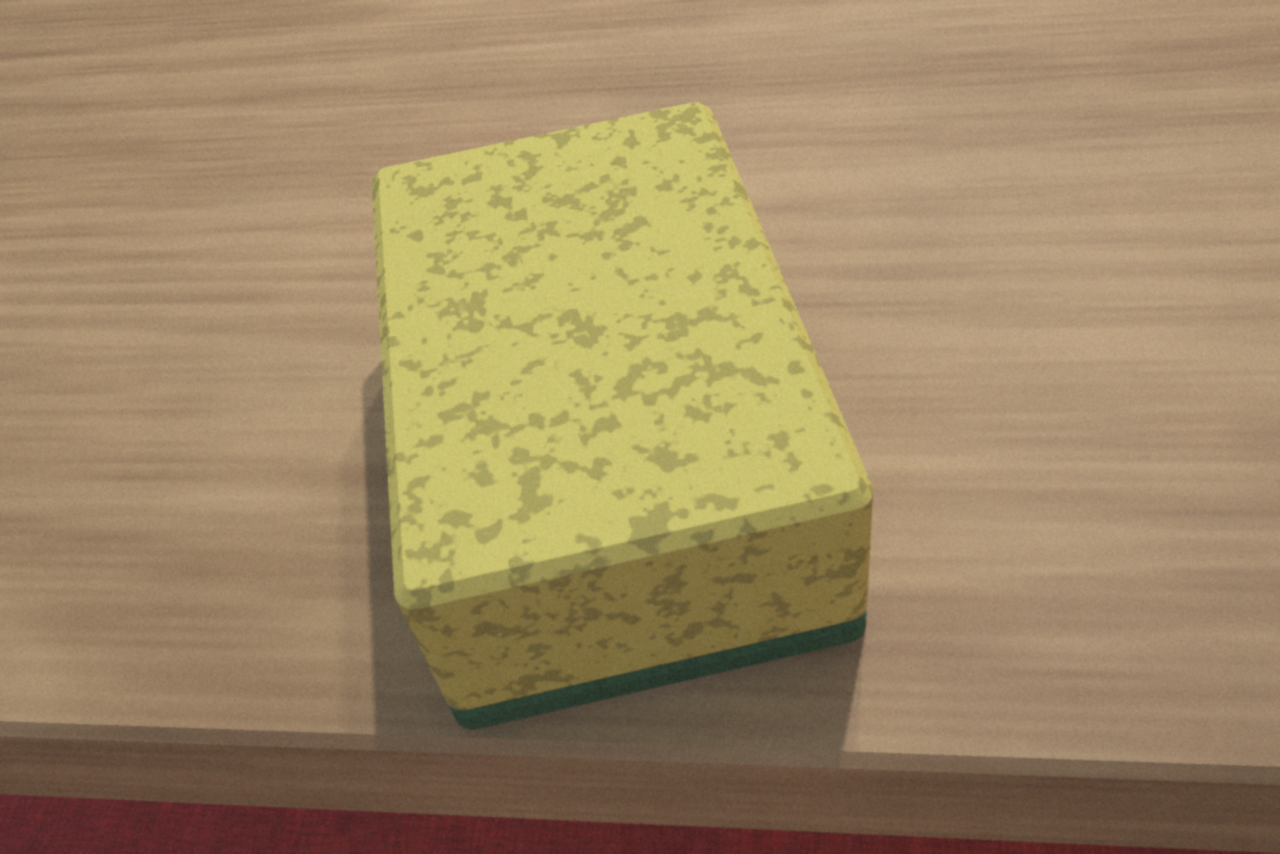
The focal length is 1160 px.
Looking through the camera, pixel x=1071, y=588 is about 0.201 m away.
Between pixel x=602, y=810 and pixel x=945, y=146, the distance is 0.180 m.
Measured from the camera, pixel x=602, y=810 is 0.208 m away.
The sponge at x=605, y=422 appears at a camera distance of 0.185 m.
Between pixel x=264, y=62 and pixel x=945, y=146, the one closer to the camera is pixel x=945, y=146.
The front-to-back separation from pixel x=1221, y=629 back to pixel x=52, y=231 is 0.116 m.
